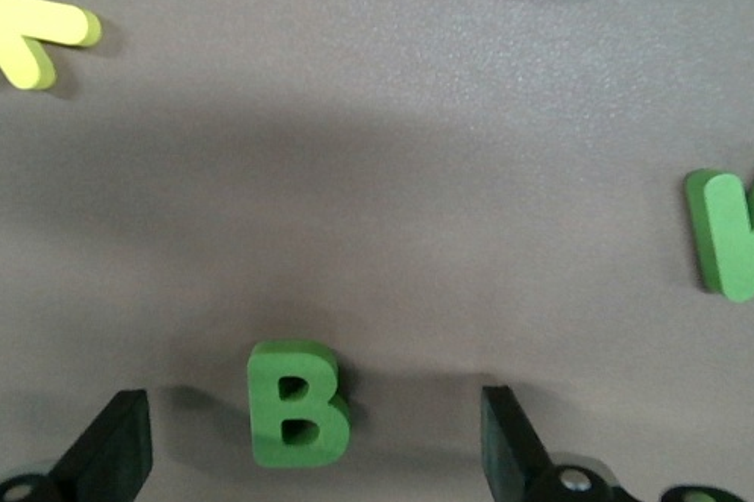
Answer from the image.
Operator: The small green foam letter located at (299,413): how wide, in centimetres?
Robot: 2.3 centimetres.
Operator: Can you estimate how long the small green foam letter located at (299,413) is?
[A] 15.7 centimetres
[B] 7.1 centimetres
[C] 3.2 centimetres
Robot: [C]
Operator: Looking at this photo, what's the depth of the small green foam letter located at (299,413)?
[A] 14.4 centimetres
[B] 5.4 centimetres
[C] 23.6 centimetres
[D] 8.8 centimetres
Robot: [A]
